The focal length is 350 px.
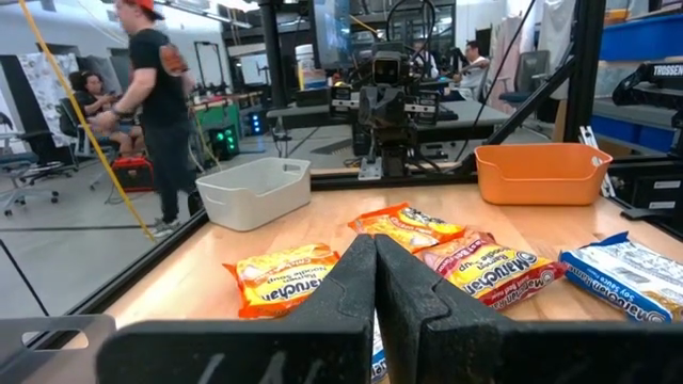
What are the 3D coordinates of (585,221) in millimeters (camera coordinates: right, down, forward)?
(361, 39, 513)

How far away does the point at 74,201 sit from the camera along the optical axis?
3669mm

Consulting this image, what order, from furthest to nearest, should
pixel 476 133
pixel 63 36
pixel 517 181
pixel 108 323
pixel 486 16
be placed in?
pixel 486 16
pixel 63 36
pixel 476 133
pixel 517 181
pixel 108 323

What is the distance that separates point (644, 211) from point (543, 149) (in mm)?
195

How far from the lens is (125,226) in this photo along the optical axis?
2.884m

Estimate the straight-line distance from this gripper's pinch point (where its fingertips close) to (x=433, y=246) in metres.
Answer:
0.331

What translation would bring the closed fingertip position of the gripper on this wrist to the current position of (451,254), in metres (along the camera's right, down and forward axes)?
(0.110, 0.047, 0.275)

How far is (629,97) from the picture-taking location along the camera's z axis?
0.859 metres

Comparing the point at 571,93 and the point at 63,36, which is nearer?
the point at 571,93

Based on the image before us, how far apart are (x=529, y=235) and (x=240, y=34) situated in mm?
5416

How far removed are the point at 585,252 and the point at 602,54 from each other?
2.489m

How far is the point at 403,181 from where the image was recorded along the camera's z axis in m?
0.737

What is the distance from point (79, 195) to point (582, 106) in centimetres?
464.9

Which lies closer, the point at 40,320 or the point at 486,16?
the point at 40,320

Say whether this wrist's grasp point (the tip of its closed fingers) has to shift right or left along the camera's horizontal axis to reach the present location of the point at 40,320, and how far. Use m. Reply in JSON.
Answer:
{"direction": "left", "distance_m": 0.246}

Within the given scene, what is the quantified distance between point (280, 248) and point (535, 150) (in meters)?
0.512

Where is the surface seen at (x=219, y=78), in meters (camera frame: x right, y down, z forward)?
(-1.836, -1.720, 5.057)

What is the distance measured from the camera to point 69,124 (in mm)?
4016

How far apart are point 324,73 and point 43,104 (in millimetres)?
5281

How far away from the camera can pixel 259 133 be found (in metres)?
5.878

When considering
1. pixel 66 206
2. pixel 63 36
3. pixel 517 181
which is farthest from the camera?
pixel 63 36

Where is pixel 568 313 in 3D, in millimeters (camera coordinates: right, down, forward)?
(220, 116, 337)

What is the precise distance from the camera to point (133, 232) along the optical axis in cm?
277.2

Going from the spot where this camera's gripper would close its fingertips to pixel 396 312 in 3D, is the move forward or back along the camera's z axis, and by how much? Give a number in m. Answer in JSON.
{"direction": "back", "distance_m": 0.033}

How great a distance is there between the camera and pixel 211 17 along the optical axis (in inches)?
186.99

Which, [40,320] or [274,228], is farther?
[274,228]

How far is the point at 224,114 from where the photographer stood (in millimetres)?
4917
